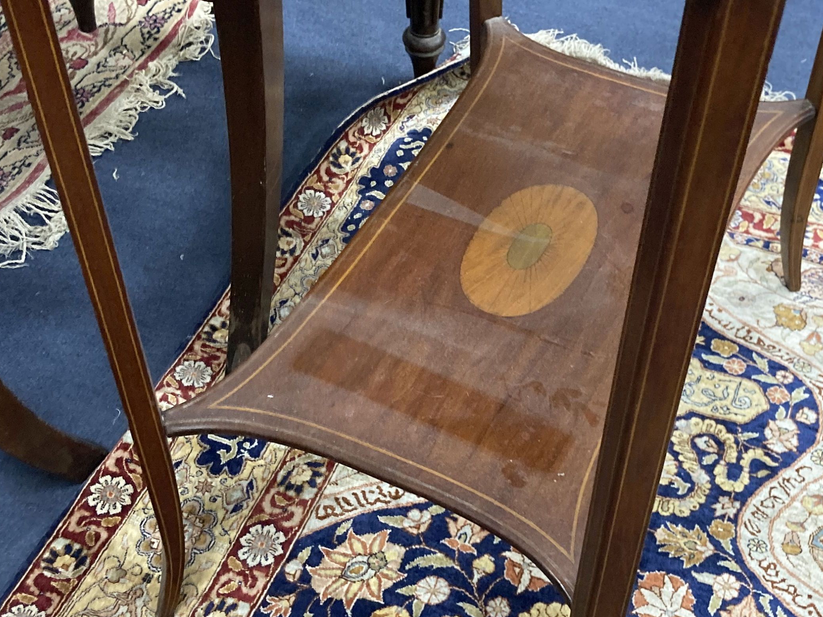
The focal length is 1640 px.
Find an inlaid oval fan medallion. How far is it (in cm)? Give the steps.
Pixel: (529, 249)
Opposite edges: (474, 303), (586, 196)
Apparent size = √((586 − 474)² + (303 − 196)²) = 155 px
Actual size ≈ 10.1 cm
Depth = focal length × actual size / apparent size = 1640 × 10.1 / 155 = 106.9 cm
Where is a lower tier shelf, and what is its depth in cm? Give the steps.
Pixel: (478, 303)
Opposite edges: (369, 469), (635, 76)
Apparent size = √((635 − 369)² + (469 − 76)²) = 475 px
Actual size ≈ 29.7 cm
Depth = focal length × actual size / apparent size = 1640 × 29.7 / 475 = 102.5 cm
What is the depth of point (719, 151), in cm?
68.0
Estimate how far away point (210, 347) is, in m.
1.165
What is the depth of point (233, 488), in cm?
108.2
